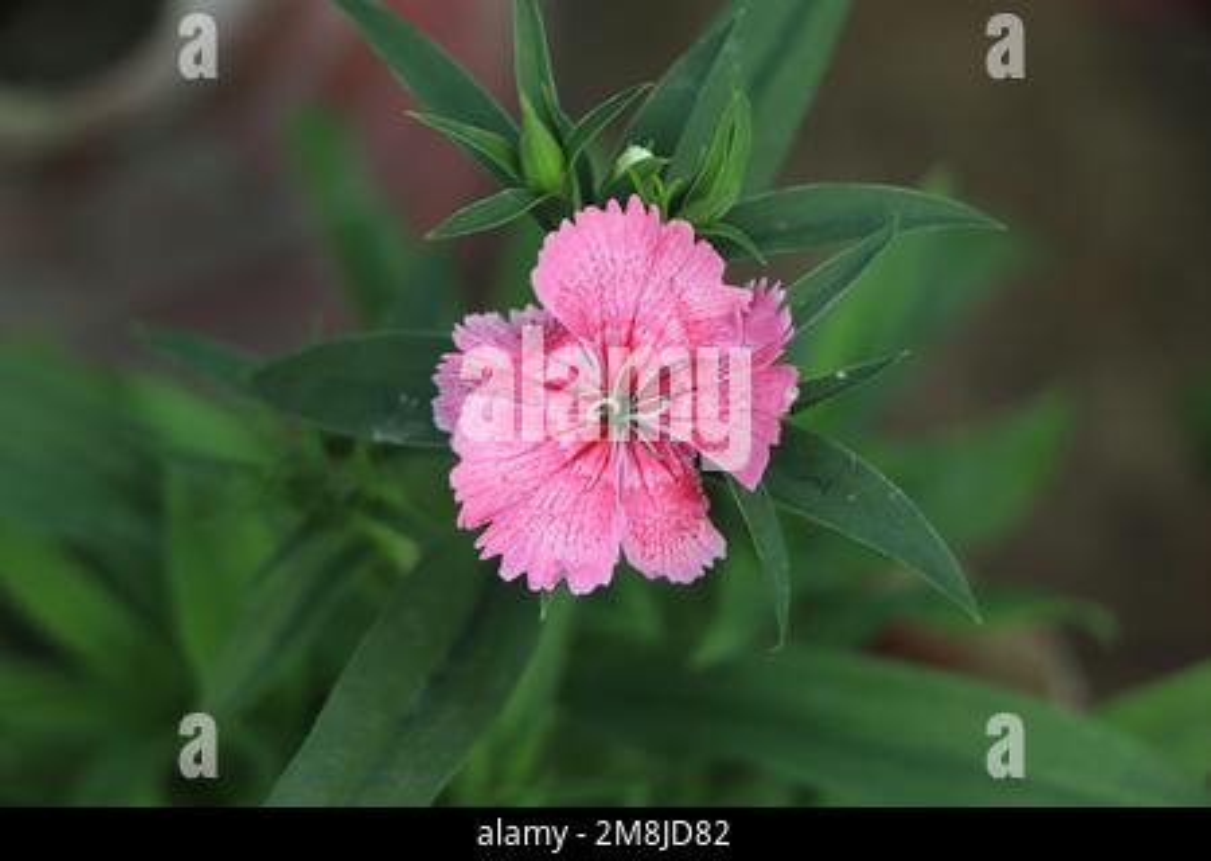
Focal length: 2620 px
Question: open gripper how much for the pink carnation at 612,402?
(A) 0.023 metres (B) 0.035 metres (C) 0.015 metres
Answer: (B) 0.035 metres

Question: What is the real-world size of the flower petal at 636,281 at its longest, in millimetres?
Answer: 19 millimetres

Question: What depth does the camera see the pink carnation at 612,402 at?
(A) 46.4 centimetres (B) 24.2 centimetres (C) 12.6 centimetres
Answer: (B) 24.2 centimetres

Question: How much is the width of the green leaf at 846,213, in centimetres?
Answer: 0.6 centimetres

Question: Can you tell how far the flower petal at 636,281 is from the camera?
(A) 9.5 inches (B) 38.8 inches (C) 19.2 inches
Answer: (A) 9.5 inches

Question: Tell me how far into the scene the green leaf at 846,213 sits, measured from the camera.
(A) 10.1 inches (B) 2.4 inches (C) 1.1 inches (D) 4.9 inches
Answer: (A) 10.1 inches

